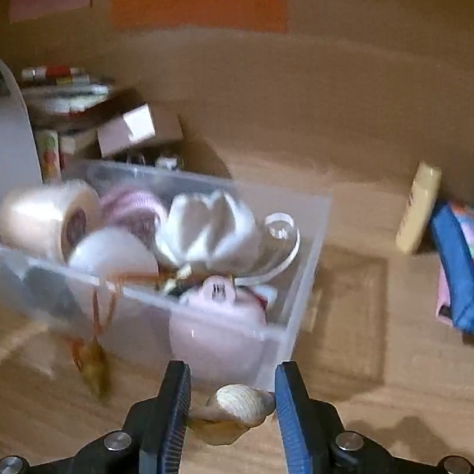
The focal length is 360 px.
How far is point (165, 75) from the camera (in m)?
0.36
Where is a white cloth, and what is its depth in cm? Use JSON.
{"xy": [206, 229], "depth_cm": 23.7}
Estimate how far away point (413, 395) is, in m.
0.22
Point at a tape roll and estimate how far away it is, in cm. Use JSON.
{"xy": [48, 218], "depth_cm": 22.1}
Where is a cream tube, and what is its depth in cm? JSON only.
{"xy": [419, 215], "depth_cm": 32.8}
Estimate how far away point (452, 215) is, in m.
0.31
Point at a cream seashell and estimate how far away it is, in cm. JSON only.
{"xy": [238, 406], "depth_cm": 11.6}
